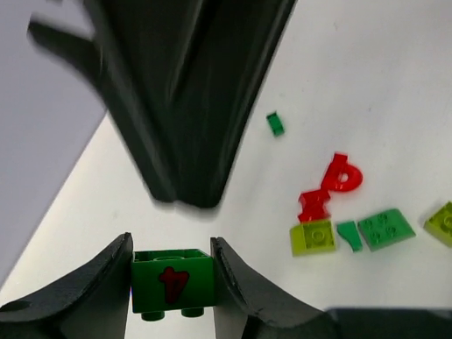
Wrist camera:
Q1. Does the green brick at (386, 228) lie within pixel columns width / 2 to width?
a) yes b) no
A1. a

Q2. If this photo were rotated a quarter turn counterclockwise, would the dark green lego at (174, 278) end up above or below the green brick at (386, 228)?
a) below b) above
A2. a

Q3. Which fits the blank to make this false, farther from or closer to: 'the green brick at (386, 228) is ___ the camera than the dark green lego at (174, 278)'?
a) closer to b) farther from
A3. a

